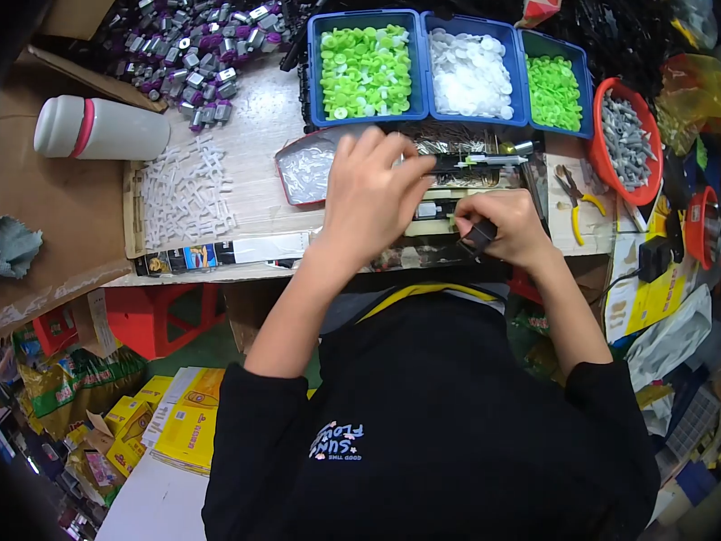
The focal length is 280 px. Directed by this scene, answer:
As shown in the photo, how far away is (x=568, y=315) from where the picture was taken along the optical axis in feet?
0.79

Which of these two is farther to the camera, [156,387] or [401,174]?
[156,387]

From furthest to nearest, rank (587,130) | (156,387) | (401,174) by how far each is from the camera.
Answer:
(156,387), (587,130), (401,174)

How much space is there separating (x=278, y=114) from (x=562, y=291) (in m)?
0.39

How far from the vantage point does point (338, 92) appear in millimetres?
252

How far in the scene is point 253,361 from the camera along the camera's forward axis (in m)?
0.27

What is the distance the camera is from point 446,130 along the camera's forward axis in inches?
11.16

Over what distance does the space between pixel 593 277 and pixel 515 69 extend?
45.4 cm

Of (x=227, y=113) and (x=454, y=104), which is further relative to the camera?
(x=227, y=113)

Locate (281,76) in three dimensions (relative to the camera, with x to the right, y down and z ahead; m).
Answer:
(-0.106, -0.243, 0.277)

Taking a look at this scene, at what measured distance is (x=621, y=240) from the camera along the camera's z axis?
306 millimetres

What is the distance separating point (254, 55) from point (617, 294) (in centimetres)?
69.6

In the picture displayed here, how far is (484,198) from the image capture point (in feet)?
0.78

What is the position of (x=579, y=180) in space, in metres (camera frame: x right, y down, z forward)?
(0.324, -0.134, 0.300)

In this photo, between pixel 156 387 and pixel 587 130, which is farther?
pixel 156 387

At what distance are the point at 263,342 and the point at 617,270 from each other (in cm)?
55.0

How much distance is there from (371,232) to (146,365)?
1.87 meters

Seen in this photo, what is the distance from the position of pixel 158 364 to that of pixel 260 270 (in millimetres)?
1587

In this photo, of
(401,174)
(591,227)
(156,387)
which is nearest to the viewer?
(401,174)

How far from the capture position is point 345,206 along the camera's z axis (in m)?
0.22

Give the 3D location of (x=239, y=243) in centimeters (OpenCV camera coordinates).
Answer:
(-15.5, -3.3, 32.9)

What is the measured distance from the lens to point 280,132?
0.30 m

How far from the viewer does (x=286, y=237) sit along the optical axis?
12.94 inches
